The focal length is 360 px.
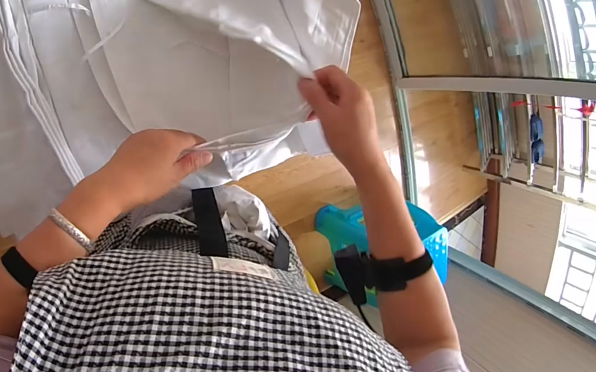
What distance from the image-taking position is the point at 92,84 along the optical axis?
389 mm

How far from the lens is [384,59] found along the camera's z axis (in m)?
1.602

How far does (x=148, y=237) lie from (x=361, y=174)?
0.896ft

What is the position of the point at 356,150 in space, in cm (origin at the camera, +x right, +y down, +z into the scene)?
(6.1, -3.5, 36.2)

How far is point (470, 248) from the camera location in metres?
2.217

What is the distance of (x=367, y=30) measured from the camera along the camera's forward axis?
1.548 metres

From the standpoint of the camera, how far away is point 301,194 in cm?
155.0

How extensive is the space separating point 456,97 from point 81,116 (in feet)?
6.971

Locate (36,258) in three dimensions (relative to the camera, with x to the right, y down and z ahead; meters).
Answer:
(-0.231, 0.072, 0.255)

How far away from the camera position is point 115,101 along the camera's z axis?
15.86 inches

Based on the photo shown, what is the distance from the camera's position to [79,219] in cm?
29.0

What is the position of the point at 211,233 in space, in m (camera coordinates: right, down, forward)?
(-0.096, 0.054, 0.394)

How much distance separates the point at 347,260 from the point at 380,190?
0.099 metres

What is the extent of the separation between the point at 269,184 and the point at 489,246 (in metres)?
1.851

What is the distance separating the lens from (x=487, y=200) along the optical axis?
2.256 metres

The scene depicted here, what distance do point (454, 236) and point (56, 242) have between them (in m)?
2.265

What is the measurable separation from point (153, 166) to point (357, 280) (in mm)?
267

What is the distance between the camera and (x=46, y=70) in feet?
1.184
